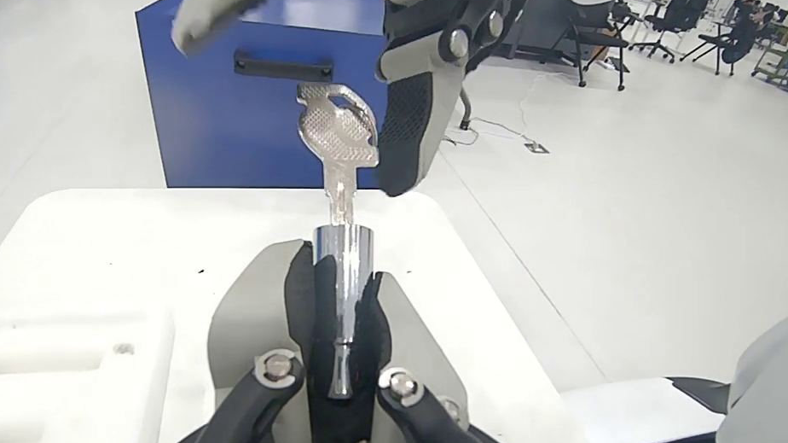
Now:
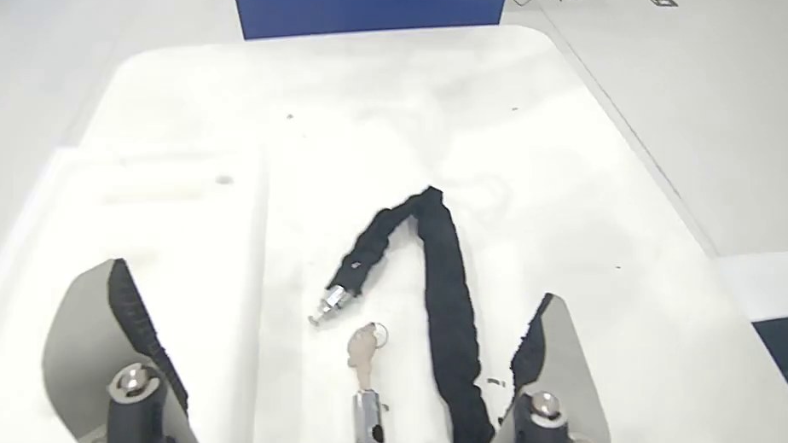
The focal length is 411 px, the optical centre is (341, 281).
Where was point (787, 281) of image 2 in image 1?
[655, 408]
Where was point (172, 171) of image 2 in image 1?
[69, 337]
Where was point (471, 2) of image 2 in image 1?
[374, 171]
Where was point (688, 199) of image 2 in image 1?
[570, 319]
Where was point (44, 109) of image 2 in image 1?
out of view
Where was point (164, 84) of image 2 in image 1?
[75, 227]
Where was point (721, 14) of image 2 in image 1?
[584, 160]
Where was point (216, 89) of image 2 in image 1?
[129, 237]
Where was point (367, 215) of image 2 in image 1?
hidden
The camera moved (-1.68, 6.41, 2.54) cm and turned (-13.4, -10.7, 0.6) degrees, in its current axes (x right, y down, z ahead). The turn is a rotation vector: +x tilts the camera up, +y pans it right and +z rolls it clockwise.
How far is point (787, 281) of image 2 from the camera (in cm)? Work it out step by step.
Same point in image 1: (655, 408)
Lens distortion: too large to triangulate
Depth by eye ≈ 59.4 cm
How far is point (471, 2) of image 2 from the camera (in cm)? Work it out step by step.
Same point in image 1: (374, 171)
Lens distortion: too large to triangulate
Depth by eye ≈ 58.2 cm
